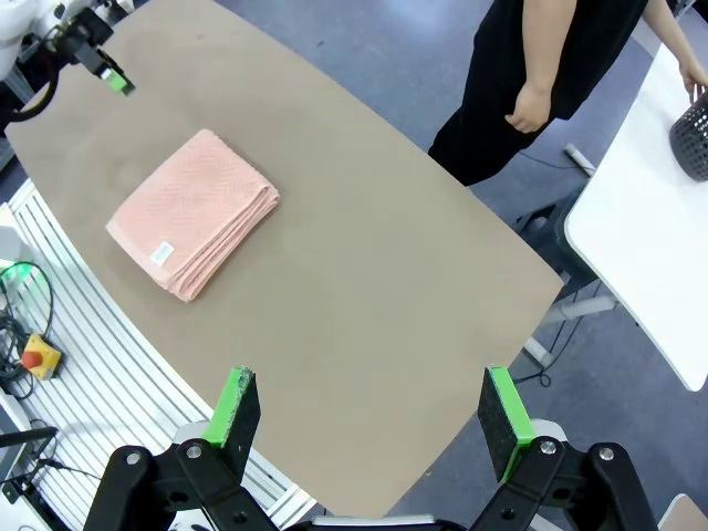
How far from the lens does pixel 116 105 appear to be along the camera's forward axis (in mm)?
701

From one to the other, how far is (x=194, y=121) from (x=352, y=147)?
32.1 cm

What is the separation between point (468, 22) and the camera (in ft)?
6.470

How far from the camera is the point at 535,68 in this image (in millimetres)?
604

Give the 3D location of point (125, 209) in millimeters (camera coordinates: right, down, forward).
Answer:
(-394, -108, 601)

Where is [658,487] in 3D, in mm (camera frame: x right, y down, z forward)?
(1733, 1227, 1563)

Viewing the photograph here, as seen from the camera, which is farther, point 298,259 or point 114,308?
point 114,308

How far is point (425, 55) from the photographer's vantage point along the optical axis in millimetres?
1874

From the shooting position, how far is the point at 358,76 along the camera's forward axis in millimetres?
1800

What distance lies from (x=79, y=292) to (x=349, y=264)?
2.021 feet

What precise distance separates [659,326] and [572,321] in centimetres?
102.4

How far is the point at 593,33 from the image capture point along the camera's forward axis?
52.2 centimetres

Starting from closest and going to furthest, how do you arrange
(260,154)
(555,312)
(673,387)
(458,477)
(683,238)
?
1. (260,154)
2. (683,238)
3. (555,312)
4. (458,477)
5. (673,387)

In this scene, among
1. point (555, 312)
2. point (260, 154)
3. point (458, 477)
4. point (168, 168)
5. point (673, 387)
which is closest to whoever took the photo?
point (168, 168)

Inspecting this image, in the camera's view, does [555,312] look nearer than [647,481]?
Yes

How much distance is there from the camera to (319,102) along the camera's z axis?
0.743 m

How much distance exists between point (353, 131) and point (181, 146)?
33.4cm

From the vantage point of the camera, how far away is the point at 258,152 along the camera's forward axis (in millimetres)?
707

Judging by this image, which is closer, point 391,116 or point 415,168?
point 415,168

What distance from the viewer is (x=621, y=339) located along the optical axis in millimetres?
1703

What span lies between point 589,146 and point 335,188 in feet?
6.311

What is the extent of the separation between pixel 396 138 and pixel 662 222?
2.304ft

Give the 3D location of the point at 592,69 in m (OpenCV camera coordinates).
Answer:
(0.447, -0.385, 0.592)
